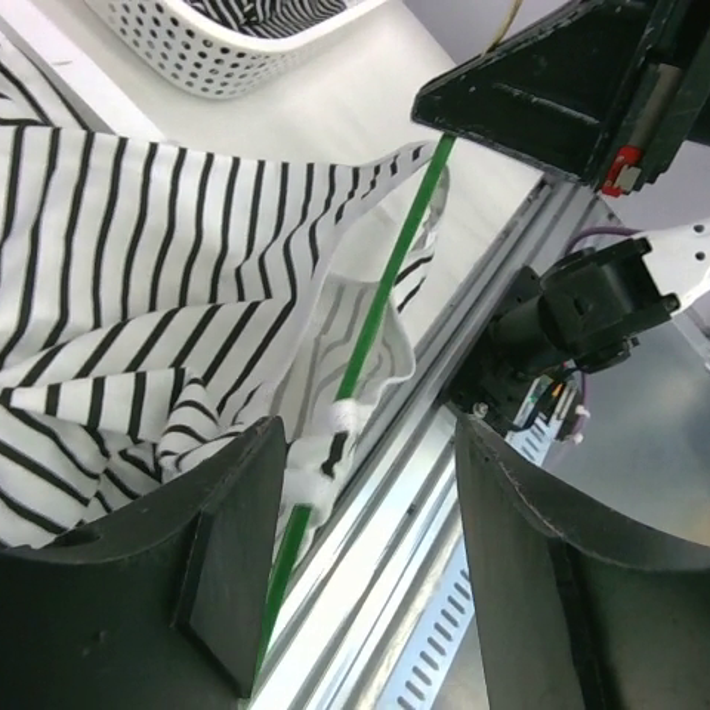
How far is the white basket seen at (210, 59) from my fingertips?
Approximately 35.3 centimeters.
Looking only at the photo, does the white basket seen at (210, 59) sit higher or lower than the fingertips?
Higher.
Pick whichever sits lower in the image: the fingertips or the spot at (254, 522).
The spot at (254, 522).
